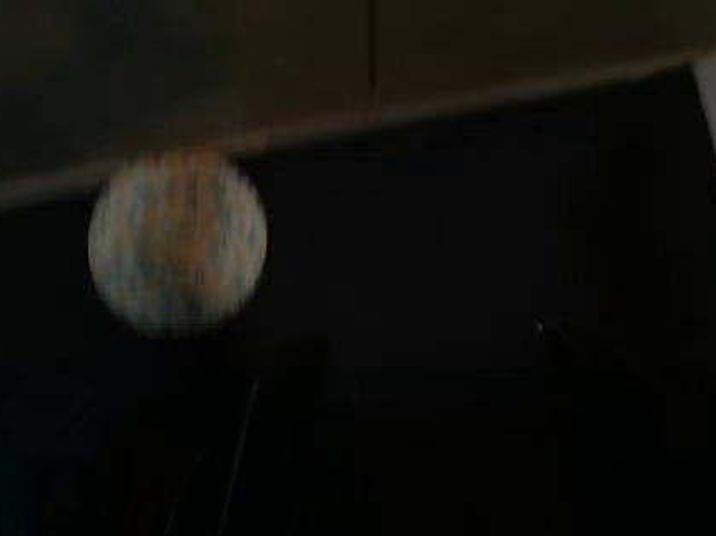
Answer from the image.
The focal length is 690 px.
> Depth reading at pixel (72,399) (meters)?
0.724m
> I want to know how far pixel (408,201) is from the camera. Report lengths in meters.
0.734m
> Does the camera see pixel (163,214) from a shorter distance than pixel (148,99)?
no
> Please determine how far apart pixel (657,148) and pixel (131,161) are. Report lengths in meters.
0.560m
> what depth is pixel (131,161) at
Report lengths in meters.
0.696m
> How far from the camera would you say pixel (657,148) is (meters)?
0.738m
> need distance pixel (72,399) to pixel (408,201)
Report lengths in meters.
0.408m
